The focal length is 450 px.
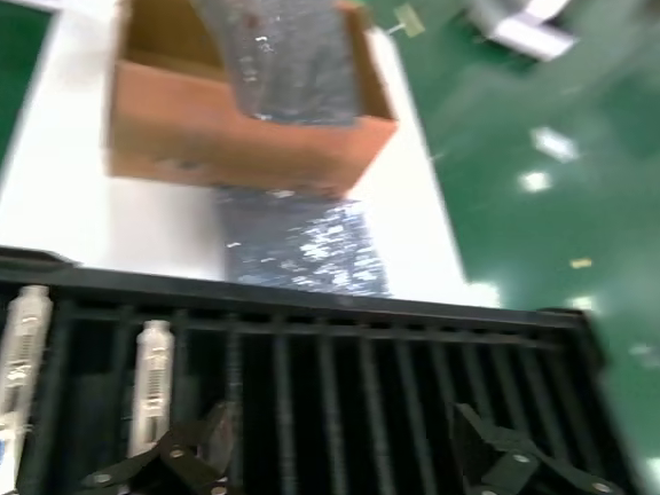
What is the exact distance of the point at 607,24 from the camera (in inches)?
181.03

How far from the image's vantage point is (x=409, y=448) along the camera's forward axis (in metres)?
0.379

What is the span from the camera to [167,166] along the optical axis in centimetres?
51.2

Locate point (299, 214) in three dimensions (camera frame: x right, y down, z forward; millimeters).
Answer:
(-39, -42, 572)

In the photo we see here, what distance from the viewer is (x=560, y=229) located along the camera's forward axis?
7.436 feet

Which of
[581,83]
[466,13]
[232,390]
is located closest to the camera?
[232,390]

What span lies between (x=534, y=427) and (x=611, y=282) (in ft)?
7.057

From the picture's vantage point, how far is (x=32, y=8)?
57.40 inches

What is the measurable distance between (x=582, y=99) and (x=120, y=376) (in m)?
3.783

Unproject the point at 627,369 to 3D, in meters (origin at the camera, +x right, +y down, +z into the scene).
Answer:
(1.282, 0.526, 1.959)

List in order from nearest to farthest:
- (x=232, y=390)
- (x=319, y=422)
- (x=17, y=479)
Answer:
1. (x=17, y=479)
2. (x=232, y=390)
3. (x=319, y=422)

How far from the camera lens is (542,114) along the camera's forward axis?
285.8 centimetres

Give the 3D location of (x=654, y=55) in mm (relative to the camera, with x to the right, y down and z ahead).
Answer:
(3435, -2034, 4752)

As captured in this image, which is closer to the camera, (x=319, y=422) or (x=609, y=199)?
(x=319, y=422)

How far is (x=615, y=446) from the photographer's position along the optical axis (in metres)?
0.432

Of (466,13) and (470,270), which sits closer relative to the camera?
(470,270)

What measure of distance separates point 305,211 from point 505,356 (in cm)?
28.9

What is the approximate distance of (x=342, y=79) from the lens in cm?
38.7

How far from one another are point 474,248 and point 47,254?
1.777 metres

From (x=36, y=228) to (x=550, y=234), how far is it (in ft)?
7.321

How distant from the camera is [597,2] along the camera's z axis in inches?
189.51

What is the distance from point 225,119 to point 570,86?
11.727ft

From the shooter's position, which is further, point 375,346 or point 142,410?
point 375,346
